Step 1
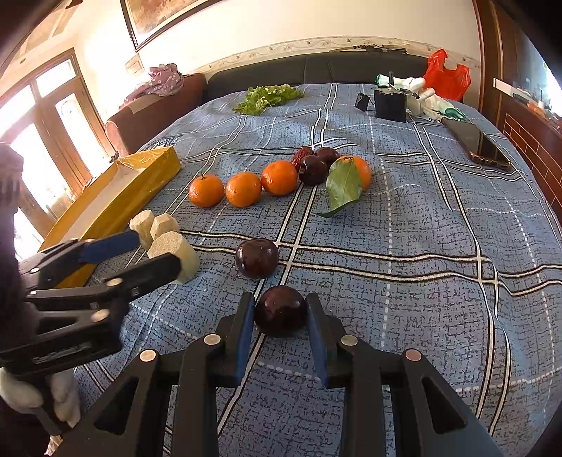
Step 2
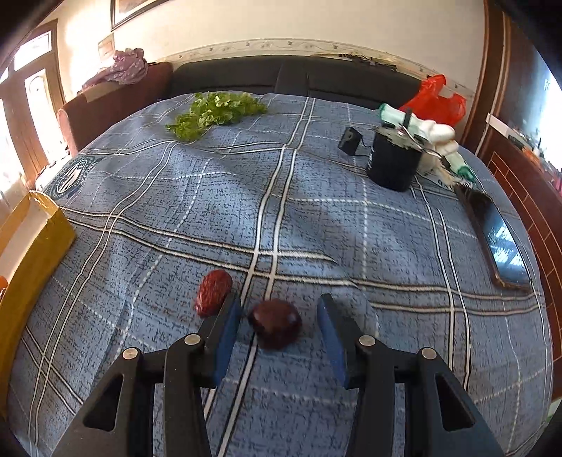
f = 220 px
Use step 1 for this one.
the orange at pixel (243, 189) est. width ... 3.4 centimetres.
